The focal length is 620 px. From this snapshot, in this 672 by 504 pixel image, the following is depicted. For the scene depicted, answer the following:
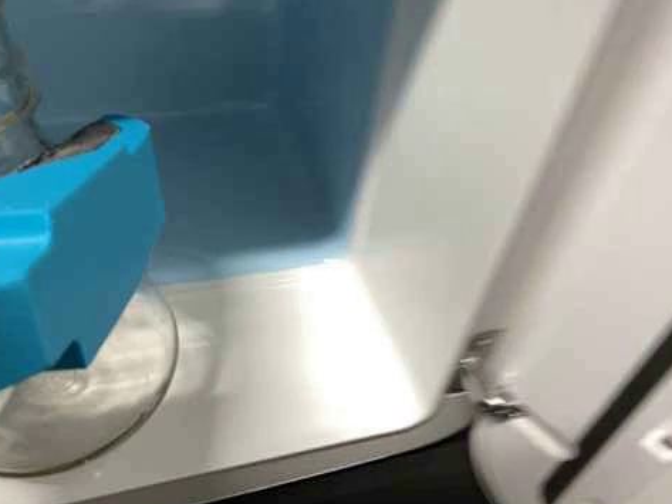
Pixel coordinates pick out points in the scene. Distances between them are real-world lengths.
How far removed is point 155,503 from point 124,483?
0.015 metres

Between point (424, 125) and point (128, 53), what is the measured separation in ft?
0.524

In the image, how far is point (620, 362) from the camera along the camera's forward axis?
0.528 feet

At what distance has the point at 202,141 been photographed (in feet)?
0.984

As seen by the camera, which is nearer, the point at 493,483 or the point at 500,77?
the point at 500,77

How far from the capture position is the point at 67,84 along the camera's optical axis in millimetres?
279

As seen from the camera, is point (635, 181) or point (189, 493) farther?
point (189, 493)

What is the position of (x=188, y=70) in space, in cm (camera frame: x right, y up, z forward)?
(-7.2, 8.9, 29.7)

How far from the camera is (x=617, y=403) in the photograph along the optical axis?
0.544ft

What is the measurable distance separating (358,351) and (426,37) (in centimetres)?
11.1

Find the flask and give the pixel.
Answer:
(81, 389)

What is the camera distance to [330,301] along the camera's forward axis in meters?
0.244

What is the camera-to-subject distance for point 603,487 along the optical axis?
7.06 inches

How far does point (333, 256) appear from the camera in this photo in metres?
0.257

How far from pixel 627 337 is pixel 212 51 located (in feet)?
0.732

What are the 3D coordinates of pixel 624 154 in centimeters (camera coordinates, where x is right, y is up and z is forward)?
(6.3, 2.2, 14.2)

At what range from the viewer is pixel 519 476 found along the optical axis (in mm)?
200

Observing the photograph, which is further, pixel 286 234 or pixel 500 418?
pixel 286 234
